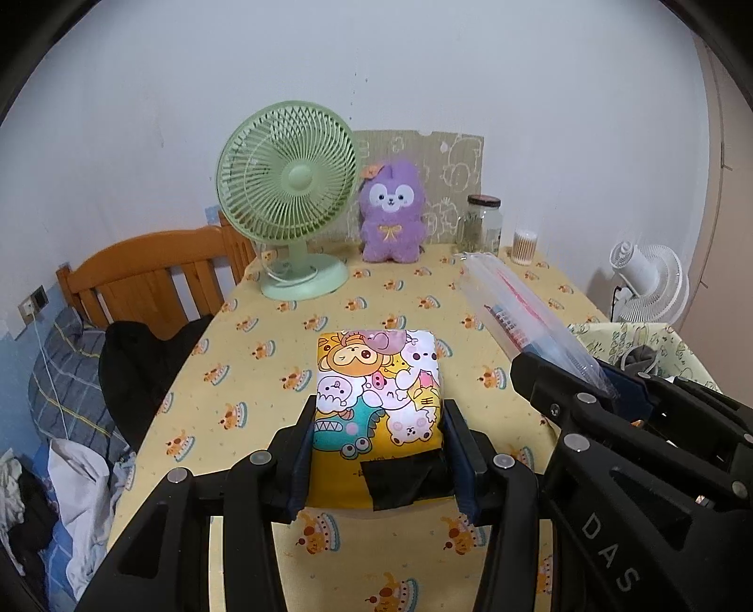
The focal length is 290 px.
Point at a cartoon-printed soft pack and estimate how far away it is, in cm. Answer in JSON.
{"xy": [377, 381], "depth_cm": 10.9}
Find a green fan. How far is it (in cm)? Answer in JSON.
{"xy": [288, 166], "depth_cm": 31.9}
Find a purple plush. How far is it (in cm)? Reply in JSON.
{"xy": [390, 198], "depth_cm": 54.0}
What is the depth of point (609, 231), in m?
0.647
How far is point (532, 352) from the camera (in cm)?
11.1
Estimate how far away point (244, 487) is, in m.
0.061
